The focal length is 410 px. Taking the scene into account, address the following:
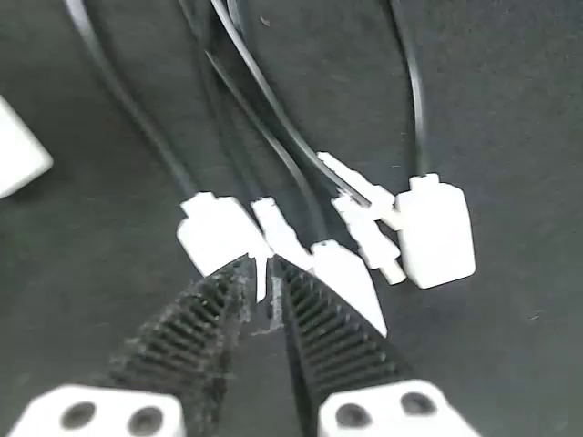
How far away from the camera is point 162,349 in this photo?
0.092 meters

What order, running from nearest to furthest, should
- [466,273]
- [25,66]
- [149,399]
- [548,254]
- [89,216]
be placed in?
1. [149,399]
2. [25,66]
3. [89,216]
4. [466,273]
5. [548,254]

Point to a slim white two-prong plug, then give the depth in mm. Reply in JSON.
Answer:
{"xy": [274, 228], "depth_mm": 195}

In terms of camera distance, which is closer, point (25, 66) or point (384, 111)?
point (25, 66)

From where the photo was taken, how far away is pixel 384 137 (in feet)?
0.678

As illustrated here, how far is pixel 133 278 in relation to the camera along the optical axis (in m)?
0.203

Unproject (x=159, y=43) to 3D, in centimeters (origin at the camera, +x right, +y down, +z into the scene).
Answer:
(-5.9, -7.4, 17.3)

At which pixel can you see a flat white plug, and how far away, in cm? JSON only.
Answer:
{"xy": [217, 235], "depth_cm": 18.1}

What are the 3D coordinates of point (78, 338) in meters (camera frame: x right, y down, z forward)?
(-0.112, 0.060, 0.207)

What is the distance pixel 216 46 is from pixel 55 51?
0.064 m

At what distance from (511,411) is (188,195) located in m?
0.258

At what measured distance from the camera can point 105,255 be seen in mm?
196

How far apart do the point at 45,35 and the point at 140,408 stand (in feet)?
0.520

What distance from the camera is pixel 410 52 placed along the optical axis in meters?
0.195

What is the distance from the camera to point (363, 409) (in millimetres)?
74

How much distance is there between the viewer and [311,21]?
0.183 m

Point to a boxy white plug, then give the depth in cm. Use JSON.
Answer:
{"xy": [437, 228], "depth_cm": 20.8}

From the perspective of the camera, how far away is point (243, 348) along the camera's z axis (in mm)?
227

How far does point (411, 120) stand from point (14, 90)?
177mm

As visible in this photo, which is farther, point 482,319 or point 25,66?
point 482,319
